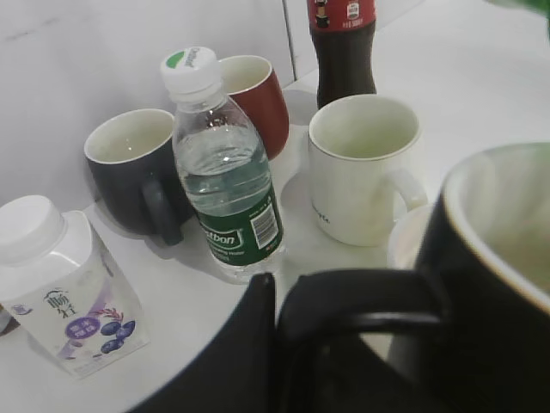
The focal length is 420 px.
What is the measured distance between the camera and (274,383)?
0.089 meters

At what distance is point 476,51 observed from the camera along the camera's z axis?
530 mm

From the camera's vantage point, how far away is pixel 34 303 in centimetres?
24.0

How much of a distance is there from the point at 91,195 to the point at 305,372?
400mm

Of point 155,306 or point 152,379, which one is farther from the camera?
point 155,306

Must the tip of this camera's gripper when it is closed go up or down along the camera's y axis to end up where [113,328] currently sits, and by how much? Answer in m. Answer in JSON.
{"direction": "down", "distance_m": 0.057}

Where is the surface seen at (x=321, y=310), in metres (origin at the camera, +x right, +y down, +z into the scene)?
(0.009, 0.024, 0.085)

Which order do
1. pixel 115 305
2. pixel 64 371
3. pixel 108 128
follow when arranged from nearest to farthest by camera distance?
pixel 115 305 → pixel 64 371 → pixel 108 128

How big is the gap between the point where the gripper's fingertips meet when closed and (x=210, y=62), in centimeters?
15.8

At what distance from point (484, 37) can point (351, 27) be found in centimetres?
27.4

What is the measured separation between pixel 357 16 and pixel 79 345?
336 millimetres

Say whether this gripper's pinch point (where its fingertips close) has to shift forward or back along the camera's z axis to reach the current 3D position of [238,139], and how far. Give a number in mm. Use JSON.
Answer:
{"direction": "forward", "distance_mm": 140}

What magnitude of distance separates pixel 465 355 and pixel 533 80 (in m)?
0.480

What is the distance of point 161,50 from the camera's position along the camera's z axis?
16.55 inches

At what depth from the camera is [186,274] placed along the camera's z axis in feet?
1.133

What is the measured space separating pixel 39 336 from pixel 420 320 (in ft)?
0.833

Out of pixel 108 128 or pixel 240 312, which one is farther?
pixel 108 128

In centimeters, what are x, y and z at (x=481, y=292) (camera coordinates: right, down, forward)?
(3.7, 1.8, 7.6)

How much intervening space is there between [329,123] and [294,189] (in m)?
0.083

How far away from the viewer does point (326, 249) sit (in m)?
0.342

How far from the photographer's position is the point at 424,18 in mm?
624

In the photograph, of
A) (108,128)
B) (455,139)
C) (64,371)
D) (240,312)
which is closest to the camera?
(240,312)

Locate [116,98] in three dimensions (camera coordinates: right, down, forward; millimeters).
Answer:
(-153, -90, 410)

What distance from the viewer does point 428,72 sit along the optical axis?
0.513 meters

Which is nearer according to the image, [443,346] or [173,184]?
[443,346]

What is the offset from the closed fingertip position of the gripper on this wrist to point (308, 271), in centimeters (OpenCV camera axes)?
(2.3, 3.0, 20.8)

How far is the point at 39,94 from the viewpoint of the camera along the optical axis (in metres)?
0.362
